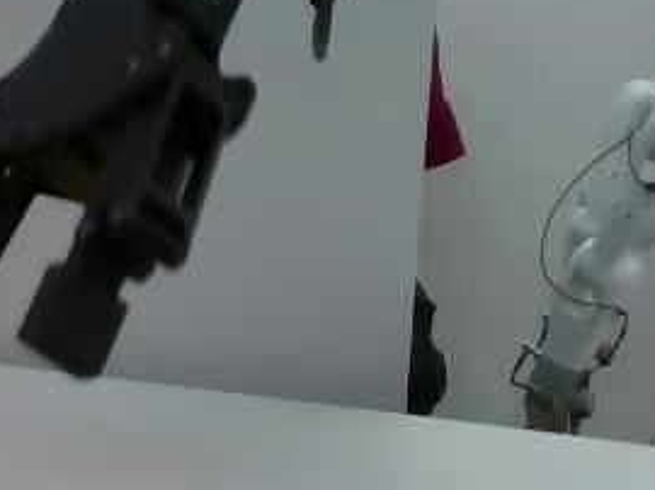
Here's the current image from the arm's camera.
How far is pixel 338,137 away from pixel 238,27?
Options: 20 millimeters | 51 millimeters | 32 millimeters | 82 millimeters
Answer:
82 millimeters
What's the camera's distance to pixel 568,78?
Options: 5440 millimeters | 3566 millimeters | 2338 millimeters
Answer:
2338 millimeters
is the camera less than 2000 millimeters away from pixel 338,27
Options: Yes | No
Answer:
Yes
